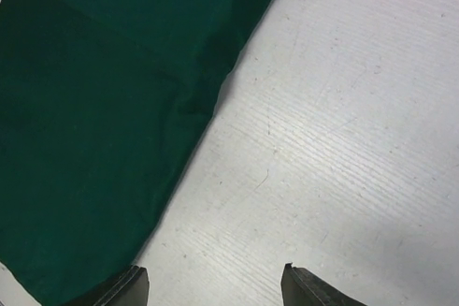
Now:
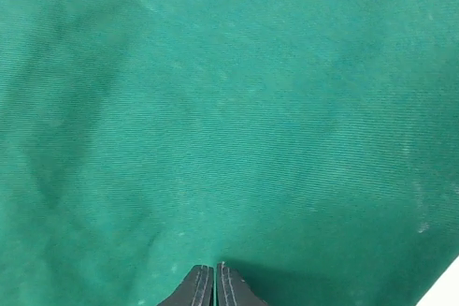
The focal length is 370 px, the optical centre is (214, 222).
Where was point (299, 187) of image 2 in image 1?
out of view
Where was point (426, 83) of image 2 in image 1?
out of view
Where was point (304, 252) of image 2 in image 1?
out of view
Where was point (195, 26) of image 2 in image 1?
out of view
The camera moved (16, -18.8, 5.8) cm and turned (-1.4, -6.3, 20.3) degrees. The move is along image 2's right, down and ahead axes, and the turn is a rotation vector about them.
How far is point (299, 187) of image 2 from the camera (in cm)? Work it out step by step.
In image 1: out of view, so can't triangulate
Estimated depth ≈ 12.7 cm
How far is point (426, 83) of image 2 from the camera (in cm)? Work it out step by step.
In image 1: out of view, so can't triangulate
Estimated depth ≈ 10.6 cm
